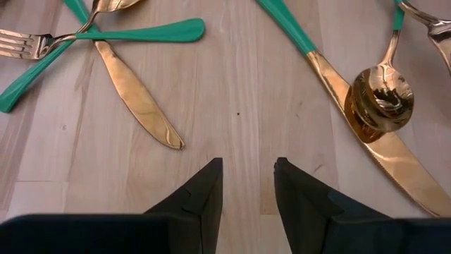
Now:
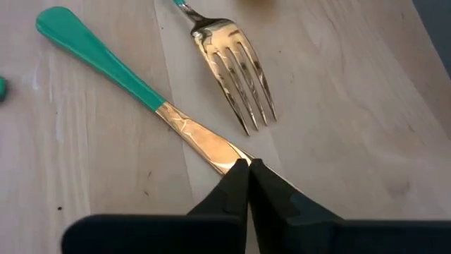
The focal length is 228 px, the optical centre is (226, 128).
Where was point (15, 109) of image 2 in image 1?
[209, 44]
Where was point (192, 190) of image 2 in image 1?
[333, 120]
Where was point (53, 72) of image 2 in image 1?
[233, 20]
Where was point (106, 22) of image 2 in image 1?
out of view
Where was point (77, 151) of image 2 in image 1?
[250, 79]
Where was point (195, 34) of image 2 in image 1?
moved
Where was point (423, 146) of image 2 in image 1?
out of view
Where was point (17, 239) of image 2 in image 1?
[213, 126]
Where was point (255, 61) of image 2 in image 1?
moved
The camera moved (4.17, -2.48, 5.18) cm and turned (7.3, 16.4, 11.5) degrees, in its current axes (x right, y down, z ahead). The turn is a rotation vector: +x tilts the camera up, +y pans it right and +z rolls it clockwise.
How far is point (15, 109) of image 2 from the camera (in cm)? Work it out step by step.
Same point in image 1: (209, 44)
Lens distortion: small
Corrected for the turn = (209, 44) rotated by (-7.3, -16.4, -11.5) degrees = (128, 83)
Disparity in x = 128 - 15 = 113 px
Pixels from centre = 128 - 226 = -98 px
Depth = (focal length * move right - pixels from centre * move ahead) / disparity = (228 * 4.17 - (-98) * 5.18) / 113 = (950.76 - (-507.64)) / 113 = 1458.4 / 113 = 12.9 cm
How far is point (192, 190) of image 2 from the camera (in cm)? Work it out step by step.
Same point in image 1: (333, 120)
Lens distortion: small
Corrected for the turn = (333, 120) rotated by (-7.3, -16.4, -11.5) degrees = (261, 135)
Disparity in x = 261 - 192 = 69 px
Pixels from centre = 261 - 226 = 35 px
Depth = (focal length * move right - pixels from centre * move ahead) / disparity = (228 * 4.17 - 35 * 5.18) / 69 = (950.76 - 181.3) / 69 = 769.46 / 69 = 11.2 cm
